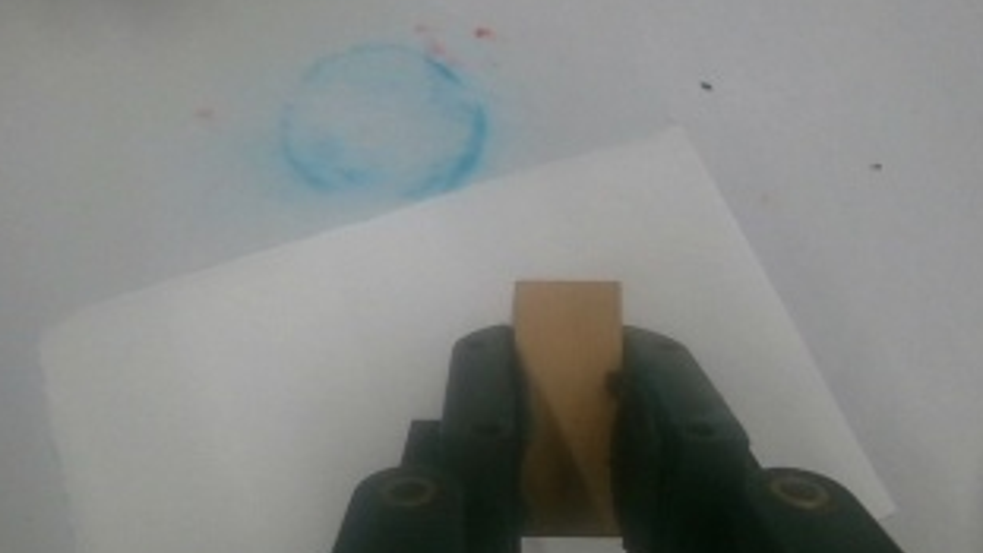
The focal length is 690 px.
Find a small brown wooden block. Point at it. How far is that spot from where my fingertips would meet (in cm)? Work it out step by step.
Where the fingertips would meet: at (562, 406), depth: about 11.2 cm
Small brown wooden block: at (567, 311), depth: about 9.6 cm
Forward = object depth - fingertip depth = 9.6 - 11.2 = -1.6 cm
Right of the fingertips: about -0.1 cm
Down from the fingertips: about -1.4 cm
Distance = sqrt(forward^2 + right^2 + down^2) = sqrt((-1.6)^2 + (-0.1)^2 + (-1.4)^2) = 2.1 cm
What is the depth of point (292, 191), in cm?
15.6
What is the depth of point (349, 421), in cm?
13.9
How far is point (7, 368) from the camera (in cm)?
14.0
